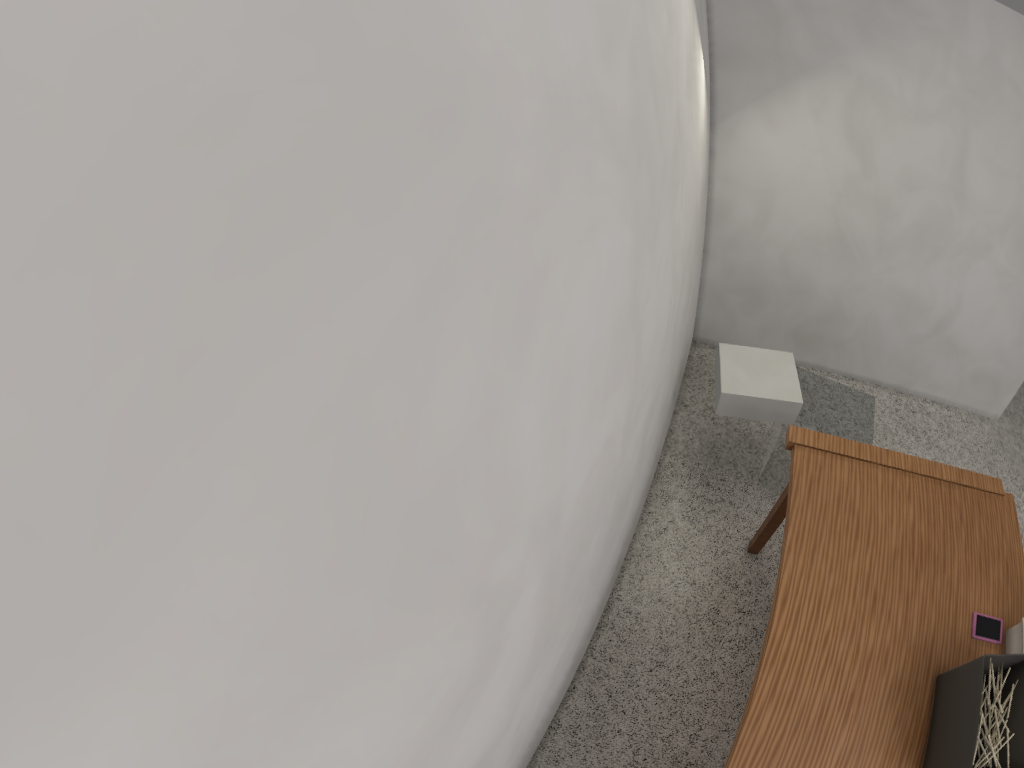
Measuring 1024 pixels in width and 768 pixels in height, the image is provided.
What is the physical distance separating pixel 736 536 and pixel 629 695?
2.978 feet

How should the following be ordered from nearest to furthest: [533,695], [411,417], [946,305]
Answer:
[411,417] < [533,695] < [946,305]

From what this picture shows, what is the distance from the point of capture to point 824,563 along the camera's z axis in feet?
3.170

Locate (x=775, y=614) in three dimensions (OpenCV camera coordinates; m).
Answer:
(0.726, 0.635, 0.909)

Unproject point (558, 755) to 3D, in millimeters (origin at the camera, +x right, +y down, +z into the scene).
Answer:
(184, 1467, 1243)

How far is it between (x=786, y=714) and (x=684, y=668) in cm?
79.5

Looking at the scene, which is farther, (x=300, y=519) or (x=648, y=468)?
(x=648, y=468)

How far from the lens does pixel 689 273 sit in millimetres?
1621

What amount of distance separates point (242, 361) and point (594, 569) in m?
1.031

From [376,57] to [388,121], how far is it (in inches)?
1.16

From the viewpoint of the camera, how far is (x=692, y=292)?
198.9cm

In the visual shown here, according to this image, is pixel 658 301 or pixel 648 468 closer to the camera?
pixel 658 301

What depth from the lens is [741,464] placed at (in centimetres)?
207.8

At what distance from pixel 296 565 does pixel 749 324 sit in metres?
2.933

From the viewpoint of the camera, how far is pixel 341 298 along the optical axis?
0.158 metres

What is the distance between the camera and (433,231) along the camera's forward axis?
198 millimetres

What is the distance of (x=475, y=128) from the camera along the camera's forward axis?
0.669 feet

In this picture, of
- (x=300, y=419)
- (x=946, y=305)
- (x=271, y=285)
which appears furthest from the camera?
(x=946, y=305)

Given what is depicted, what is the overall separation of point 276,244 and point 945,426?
3515 millimetres

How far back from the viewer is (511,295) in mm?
285

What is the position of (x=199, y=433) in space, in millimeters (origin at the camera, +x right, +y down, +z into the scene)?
(-101, 16, 112)

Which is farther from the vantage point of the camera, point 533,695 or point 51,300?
point 533,695

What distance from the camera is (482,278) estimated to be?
24.8cm
